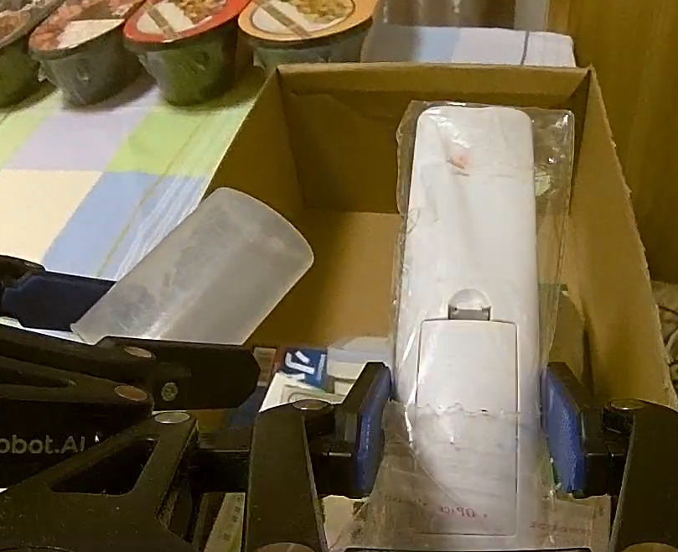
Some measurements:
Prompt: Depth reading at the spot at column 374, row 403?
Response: Approx. 12.1 cm

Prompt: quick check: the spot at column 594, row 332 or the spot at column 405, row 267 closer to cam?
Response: The spot at column 405, row 267

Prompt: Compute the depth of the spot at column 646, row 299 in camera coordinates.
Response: Approx. 23.8 cm

